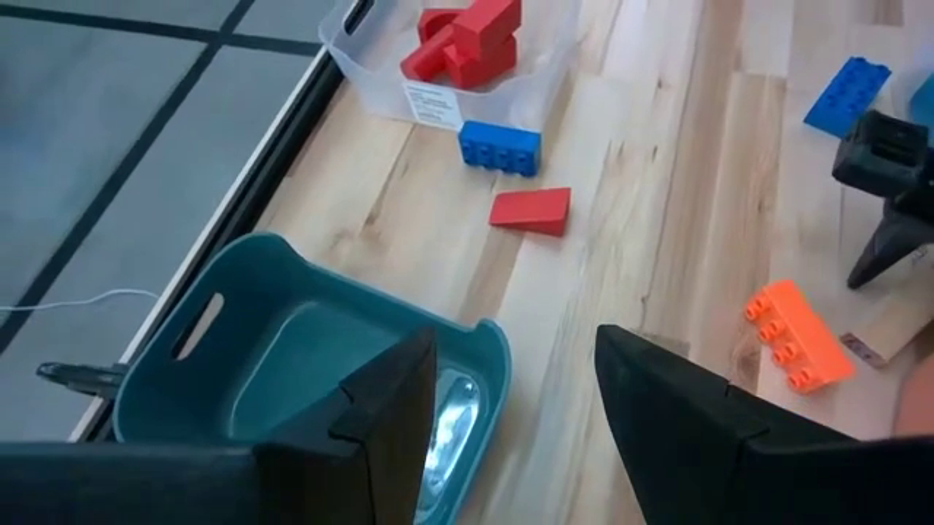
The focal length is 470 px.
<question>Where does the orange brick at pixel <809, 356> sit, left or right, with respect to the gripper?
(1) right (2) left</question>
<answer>(1) right</answer>
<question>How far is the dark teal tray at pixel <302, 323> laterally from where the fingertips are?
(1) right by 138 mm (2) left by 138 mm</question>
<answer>(2) left by 138 mm</answer>
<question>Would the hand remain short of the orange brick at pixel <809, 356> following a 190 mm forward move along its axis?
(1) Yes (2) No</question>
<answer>(2) No</answer>
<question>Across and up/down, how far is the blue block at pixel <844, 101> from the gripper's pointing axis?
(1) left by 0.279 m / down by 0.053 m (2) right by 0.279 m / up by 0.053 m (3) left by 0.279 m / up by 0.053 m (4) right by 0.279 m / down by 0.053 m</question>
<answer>(2) right by 0.279 m / up by 0.053 m</answer>
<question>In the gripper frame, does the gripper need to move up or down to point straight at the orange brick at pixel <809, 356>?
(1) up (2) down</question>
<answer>(2) down</answer>
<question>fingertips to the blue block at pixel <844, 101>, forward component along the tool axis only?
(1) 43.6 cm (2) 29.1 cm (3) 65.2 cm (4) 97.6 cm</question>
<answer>(2) 29.1 cm</answer>
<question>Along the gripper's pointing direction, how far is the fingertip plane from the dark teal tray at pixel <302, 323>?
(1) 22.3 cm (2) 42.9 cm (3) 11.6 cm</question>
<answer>(1) 22.3 cm</answer>
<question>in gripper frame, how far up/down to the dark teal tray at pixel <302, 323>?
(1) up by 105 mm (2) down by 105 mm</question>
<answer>(2) down by 105 mm</answer>
